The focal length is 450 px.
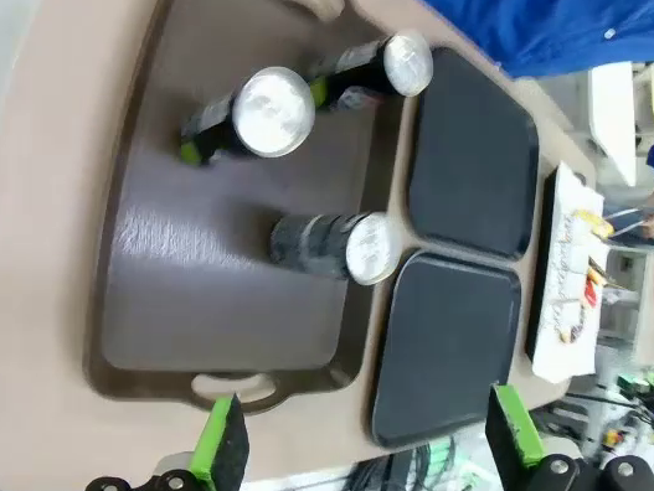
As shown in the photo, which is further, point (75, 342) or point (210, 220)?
point (210, 220)

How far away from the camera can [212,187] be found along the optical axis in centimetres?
37.3

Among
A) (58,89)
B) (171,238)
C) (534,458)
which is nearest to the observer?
(534,458)

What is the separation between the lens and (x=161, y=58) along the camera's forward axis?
1.083 ft

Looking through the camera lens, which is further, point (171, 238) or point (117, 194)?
point (171, 238)

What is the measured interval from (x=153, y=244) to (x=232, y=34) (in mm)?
197

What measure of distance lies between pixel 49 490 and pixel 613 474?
0.402 meters

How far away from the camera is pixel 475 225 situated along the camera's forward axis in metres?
0.634

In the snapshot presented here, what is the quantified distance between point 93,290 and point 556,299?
0.740m

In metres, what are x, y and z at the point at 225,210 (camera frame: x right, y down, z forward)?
(-0.088, -0.031, 0.384)

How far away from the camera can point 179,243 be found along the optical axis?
35.9 cm

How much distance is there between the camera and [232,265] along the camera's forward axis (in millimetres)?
392

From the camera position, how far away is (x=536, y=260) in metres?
0.783

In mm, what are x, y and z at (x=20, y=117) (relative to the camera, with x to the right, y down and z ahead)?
(-225, -95, 267)

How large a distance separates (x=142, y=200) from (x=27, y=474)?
0.826 ft

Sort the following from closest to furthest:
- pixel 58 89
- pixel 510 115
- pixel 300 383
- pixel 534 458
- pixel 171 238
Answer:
pixel 534 458, pixel 58 89, pixel 171 238, pixel 300 383, pixel 510 115

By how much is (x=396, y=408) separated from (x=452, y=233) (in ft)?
0.809

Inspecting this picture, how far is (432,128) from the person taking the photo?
0.553 meters

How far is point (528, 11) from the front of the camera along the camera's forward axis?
21.28 inches

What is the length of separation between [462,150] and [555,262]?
31.0 centimetres

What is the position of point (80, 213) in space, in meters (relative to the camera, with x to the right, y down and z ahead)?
(-0.187, -0.025, 0.306)

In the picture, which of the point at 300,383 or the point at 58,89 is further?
the point at 300,383

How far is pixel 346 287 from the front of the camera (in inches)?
18.86
